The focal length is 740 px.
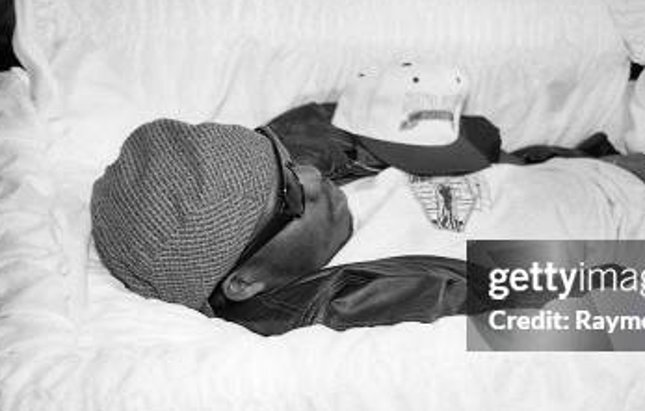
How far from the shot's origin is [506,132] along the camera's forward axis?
1.27 metres

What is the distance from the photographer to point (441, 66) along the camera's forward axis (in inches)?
41.7

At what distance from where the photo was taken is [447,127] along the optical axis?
3.45 feet

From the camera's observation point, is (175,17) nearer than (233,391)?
No

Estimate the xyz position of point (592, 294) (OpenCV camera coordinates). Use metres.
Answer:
(0.27, 0.09, 0.73)

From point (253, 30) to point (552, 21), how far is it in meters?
0.49

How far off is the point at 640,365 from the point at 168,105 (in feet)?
2.41

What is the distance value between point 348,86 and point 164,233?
454 mm

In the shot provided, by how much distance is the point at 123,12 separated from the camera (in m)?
1.04

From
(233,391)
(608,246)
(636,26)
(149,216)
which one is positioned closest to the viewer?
(233,391)

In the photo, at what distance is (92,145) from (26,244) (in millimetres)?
246

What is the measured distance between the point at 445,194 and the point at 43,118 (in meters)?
0.53

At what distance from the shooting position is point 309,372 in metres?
0.62

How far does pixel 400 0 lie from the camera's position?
1130 mm

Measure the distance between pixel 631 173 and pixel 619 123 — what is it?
203 mm

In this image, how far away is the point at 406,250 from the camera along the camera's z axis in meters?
0.96

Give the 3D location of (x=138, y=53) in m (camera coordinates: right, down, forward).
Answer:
(-0.26, -0.22, 1.05)

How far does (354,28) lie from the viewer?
3.65 feet

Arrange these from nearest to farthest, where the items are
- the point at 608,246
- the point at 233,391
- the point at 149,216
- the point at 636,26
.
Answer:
the point at 233,391 → the point at 149,216 → the point at 608,246 → the point at 636,26

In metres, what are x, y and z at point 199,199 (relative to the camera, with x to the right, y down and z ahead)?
(-0.12, -0.01, 0.74)

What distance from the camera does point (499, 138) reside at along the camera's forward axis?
1.14 m

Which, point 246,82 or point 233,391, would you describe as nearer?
point 233,391

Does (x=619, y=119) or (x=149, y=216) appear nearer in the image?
(x=149, y=216)
